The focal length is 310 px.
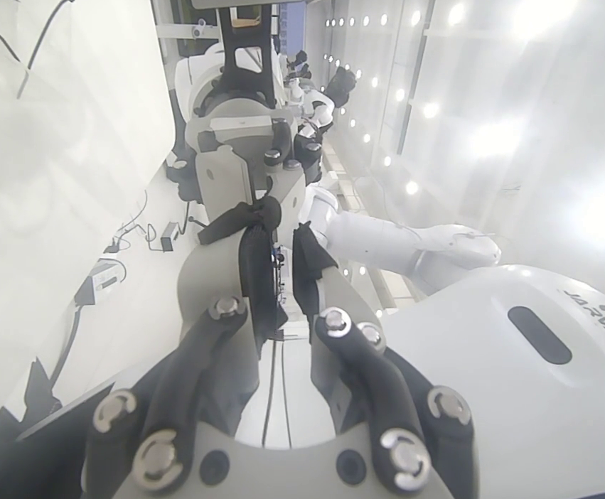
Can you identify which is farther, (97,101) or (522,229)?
(522,229)

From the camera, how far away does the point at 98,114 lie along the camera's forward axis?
379 mm

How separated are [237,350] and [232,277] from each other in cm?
2.7

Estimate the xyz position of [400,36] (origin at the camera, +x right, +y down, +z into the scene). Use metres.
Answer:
(1.747, -3.863, 5.697)

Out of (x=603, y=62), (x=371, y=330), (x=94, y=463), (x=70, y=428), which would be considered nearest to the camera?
(x=94, y=463)

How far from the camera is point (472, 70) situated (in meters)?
4.69

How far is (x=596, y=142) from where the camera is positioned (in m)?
3.56

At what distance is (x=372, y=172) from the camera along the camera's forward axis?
640.3 centimetres

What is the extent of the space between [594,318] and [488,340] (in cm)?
9.4

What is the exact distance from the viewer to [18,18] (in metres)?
0.26

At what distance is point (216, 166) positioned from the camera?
142mm

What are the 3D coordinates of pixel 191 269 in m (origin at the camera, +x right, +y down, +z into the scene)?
(-0.041, 0.007, 0.115)

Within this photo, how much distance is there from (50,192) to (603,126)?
16.001 feet

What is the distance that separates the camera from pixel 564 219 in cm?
389.4

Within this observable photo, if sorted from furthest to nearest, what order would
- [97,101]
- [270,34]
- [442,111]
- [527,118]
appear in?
[442,111] → [527,118] → [97,101] → [270,34]

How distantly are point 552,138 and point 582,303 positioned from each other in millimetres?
4705

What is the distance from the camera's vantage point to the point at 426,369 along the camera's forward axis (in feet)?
1.15

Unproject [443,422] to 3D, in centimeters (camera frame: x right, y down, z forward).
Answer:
(3.0, 3.7, 7.1)

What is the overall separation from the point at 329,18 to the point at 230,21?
7.25 meters

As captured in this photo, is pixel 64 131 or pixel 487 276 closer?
pixel 64 131

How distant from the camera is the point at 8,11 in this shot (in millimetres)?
246

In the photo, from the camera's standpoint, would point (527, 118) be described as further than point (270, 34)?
Yes

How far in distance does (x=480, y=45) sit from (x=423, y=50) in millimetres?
1116
